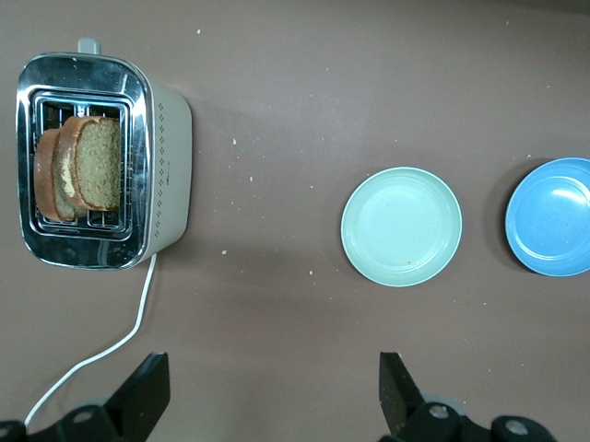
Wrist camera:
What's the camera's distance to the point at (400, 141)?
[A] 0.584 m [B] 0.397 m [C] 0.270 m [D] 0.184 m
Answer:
[A]
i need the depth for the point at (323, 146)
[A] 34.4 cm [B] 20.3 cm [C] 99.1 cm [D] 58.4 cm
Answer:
[D]
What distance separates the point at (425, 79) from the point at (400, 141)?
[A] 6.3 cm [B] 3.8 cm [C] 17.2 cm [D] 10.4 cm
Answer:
[D]
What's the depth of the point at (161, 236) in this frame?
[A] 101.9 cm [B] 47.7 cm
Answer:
[B]
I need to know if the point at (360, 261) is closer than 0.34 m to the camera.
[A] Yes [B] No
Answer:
[B]
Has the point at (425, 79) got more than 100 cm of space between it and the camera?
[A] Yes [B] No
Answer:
[B]
